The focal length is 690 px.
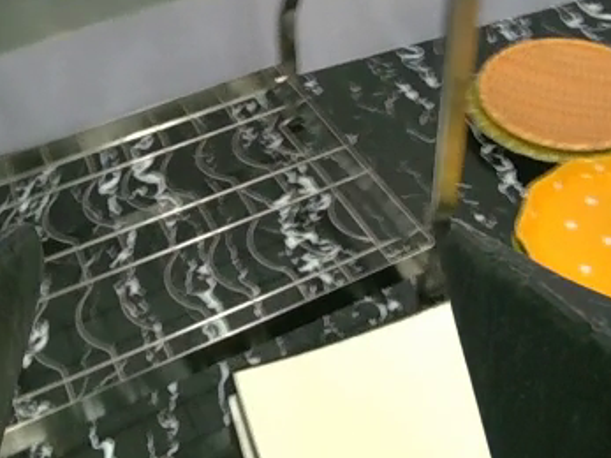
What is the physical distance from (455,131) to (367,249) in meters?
0.200

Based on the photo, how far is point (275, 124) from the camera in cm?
76.0

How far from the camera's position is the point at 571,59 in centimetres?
76.3

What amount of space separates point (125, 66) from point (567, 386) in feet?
2.283

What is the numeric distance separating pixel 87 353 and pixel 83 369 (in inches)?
0.58

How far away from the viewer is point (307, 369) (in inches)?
19.49

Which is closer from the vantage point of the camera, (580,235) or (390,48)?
(580,235)

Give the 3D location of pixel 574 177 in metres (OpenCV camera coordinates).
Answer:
(0.245, -0.049, 0.641)

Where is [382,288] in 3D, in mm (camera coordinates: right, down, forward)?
(60, 45, 555)

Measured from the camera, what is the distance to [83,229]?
2.184 feet

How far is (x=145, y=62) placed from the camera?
72.9cm

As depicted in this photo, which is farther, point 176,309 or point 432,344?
point 176,309

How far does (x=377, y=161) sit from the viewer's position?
0.716 metres

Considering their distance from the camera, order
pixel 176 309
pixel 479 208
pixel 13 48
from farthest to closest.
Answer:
pixel 479 208 → pixel 176 309 → pixel 13 48

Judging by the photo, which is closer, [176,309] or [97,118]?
[176,309]

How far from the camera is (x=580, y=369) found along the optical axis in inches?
3.76

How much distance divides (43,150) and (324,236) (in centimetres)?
32.0

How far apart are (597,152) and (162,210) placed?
42.4 centimetres

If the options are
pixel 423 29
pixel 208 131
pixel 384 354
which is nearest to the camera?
pixel 384 354

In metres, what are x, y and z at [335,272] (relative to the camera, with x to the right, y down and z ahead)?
(0.026, 0.037, 0.623)

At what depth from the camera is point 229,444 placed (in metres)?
0.519

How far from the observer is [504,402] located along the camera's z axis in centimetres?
12.2

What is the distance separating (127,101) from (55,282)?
237 mm
